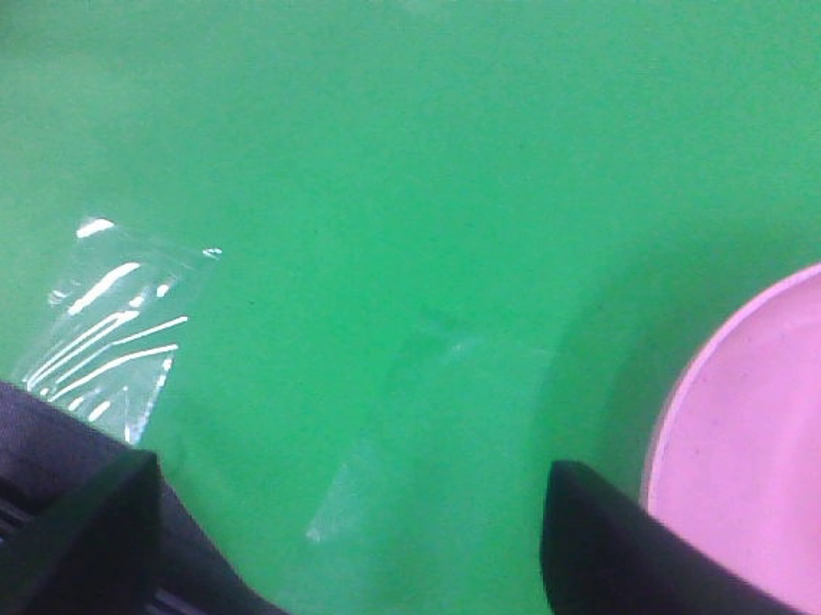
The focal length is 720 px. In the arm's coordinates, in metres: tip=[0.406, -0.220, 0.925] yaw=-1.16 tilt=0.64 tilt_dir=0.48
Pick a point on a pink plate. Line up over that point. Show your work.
Pink plate: pixel (748, 448)
Spot straight below the gripper: (370, 515)
Error right in the picture ≈ 0.143 m
Error up in the picture ≈ 0.025 m
Picture right, in the arm's axes = (cos(yaw), sin(yaw)) = (cos(-1.16), sin(-1.16)) = (0.399, -0.917)
Picture up, in the arm's axes = (-sin(yaw), cos(yaw)) = (0.917, 0.399)
Move = error right × picture right + error up × picture up = 0.143 × (0.399, -0.917) + 0.025 × (0.917, 0.399) = (0.080, -0.121) m
Goal = tip + move = (0.406, -0.220) + (0.080, -0.121) = (0.486, -0.341) m
Length of the move = √(0.080² + (-0.121)²) = 0.145 m
Lined up before the move (within 0.02 m)? 0.145 ≥ 0.02, so no
